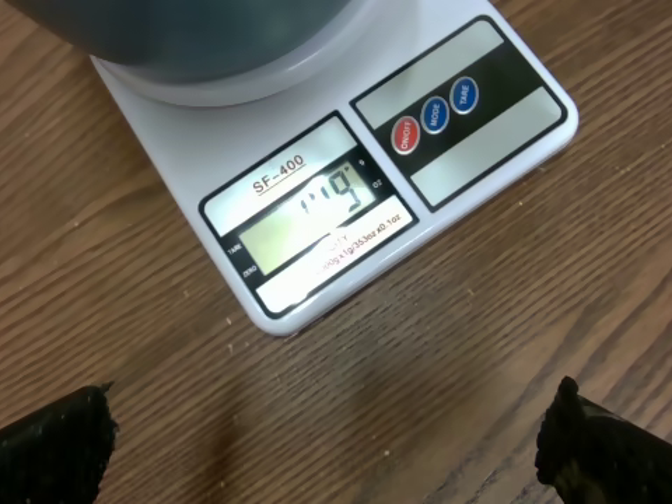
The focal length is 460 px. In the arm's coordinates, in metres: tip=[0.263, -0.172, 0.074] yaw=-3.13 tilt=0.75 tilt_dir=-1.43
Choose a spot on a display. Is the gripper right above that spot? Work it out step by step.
Display: at (319, 210)
Where the gripper would land: (359, 401)
Offset right in the image ≈ -0.013 m
Offset up in the image ≈ 0.070 m
Image right, in the arm's axes = (cos(yaw), sin(yaw)) = (cos(-3.13), sin(-3.13)) = (-1.000, -0.012)
Image up, in the arm's axes = (-sin(yaw), cos(yaw)) = (0.012, -1.000)
Move = offset right · image right + offset up · image up = -0.013 · (-1.000, -0.012) + 0.070 · (0.012, -1.000) = (0.014, -0.070) m
New position = tip + move = (0.263, -0.172) + (0.014, -0.070) = (0.277, -0.242) m
Distance to move = √(0.014² + (-0.070)²) = 0.071 m
Lined up (within 0.02 m)? 0.071 ≥ 0.02, so no
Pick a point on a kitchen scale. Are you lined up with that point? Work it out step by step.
Kitchen scale: at (487, 160)
Where the gripper would land: (359, 401)
Offset right in the image ≈ 0.052 m
Offset up in the image ≈ 0.089 m
Image right, in the arm's axes = (cos(yaw), sin(yaw)) = (cos(-3.13), sin(-3.13)) = (-1.000, -0.012)
Image up, in the arm's axes = (-sin(yaw), cos(yaw)) = (0.012, -1.000)
Move = offset right · image right + offset up · image up = 0.052 · (-1.000, -0.012) + 0.089 · (0.012, -1.000) = (-0.051, -0.090) m
New position = tip + move = (0.263, -0.172) + (-0.051, -0.090) = (0.212, -0.262) m
Distance to move = √((-0.051)² + (-0.090)²) = 0.103 m
Lined up (within 0.02 m)? 0.103 ≥ 0.02, so no
